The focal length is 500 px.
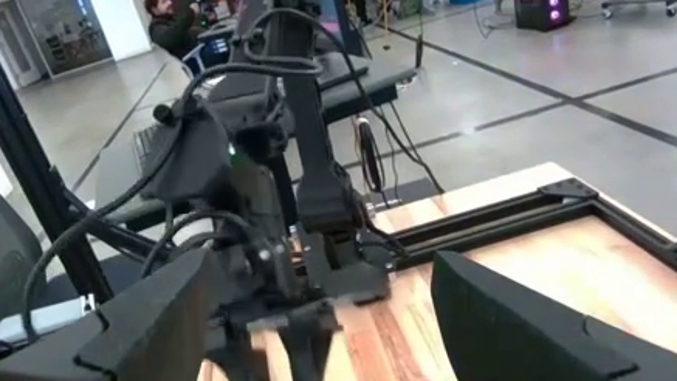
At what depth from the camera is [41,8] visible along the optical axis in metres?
4.68

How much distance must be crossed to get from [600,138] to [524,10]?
2.61 m

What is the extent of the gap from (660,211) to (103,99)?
14.444 ft

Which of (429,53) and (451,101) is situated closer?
(451,101)

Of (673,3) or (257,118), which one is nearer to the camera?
(257,118)

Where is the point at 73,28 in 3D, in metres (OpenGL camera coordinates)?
(-2.710, 1.660, -4.838)

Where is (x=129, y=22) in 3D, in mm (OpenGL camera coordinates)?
(-2148, 1728, -4930)

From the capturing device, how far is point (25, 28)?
4.72 meters

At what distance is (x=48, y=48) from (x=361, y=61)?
4.80 metres

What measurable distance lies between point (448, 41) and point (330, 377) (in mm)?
5108

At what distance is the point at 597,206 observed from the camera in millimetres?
784

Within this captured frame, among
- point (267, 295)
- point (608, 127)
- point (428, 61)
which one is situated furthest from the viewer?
point (428, 61)

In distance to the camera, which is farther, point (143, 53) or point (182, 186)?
point (143, 53)

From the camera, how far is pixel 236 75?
1.547ft

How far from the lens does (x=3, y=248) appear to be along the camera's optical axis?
4.559 feet

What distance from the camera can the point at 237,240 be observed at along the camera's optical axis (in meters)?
0.36

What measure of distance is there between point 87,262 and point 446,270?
0.69 metres

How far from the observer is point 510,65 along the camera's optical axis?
4179 millimetres

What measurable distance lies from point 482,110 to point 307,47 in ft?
10.17

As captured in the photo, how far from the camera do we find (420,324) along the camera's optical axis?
2.169 ft

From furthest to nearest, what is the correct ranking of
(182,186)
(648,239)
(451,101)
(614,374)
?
(451,101)
(648,239)
(182,186)
(614,374)

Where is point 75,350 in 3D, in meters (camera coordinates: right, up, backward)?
(-0.033, -0.020, -0.059)

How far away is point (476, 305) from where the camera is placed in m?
0.09
